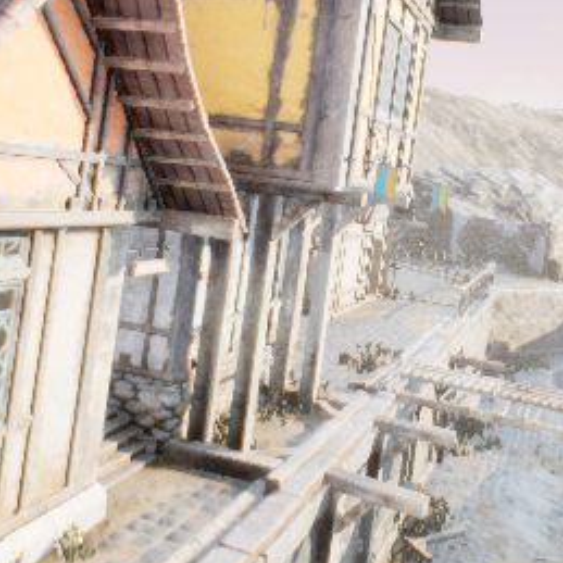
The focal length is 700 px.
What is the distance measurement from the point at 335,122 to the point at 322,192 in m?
1.12

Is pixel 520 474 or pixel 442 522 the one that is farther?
pixel 520 474

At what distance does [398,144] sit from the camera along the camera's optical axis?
434 inches

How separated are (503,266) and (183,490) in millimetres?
33033

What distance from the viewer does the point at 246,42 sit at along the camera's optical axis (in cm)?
884

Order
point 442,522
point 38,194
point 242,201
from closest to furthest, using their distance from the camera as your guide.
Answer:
point 38,194
point 242,201
point 442,522

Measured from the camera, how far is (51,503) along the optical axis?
7.96m

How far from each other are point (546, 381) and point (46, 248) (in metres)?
26.3

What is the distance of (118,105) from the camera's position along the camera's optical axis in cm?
725

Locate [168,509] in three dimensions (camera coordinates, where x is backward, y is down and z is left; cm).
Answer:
(-901, 257, 122)

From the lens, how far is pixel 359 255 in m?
22.7

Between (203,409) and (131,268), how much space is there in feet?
8.67

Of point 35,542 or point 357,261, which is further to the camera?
point 357,261

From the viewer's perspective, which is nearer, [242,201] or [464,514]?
[242,201]

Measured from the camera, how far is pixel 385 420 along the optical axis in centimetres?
1225

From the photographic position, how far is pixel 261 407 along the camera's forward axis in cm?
1217

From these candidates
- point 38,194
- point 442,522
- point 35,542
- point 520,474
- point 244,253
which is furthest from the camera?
point 520,474

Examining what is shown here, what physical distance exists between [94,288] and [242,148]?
253 centimetres

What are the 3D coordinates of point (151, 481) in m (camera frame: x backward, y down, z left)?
(-9.71, 2.42, 1.53)

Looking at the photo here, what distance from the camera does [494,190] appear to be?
4809cm

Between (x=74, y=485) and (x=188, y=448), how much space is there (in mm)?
2137

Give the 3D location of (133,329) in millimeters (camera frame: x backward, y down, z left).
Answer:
(-10526, 575, 1982)

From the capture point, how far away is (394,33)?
9.74 meters
